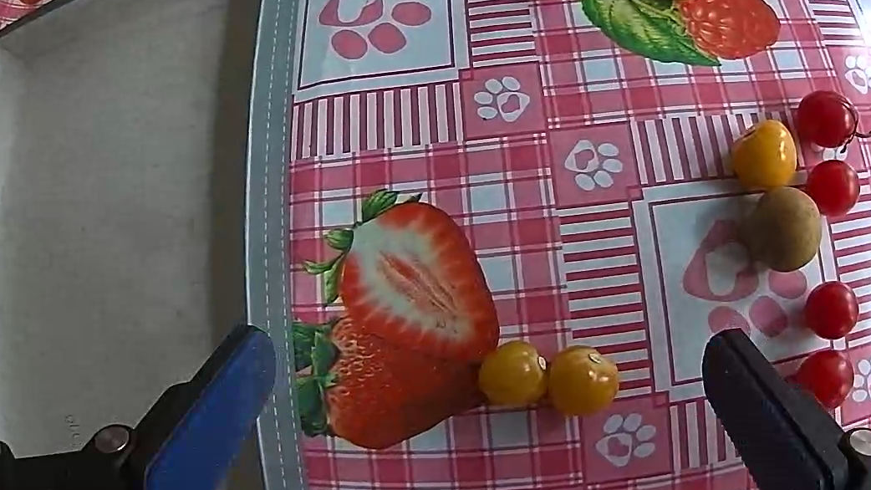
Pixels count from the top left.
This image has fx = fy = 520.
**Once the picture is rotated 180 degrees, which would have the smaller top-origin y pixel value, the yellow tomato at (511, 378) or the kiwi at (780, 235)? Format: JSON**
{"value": "the yellow tomato"}

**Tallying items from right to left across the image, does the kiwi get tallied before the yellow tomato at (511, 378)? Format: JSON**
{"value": "yes"}

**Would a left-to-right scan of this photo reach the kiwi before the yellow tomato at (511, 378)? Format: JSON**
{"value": "no"}

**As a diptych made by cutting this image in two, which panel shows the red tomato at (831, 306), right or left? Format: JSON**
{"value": "right"}

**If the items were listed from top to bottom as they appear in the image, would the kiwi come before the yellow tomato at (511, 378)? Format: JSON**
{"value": "yes"}

